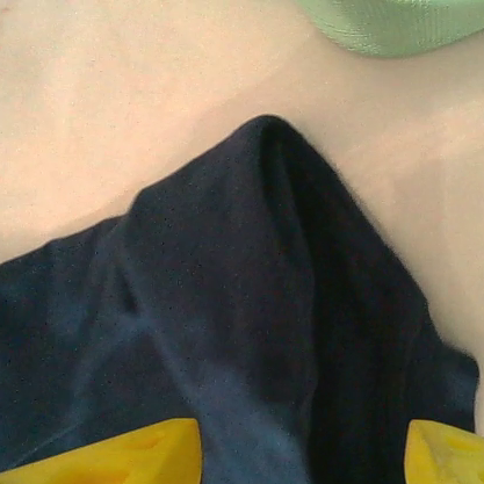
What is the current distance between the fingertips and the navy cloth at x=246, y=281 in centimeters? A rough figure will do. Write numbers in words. five centimetres
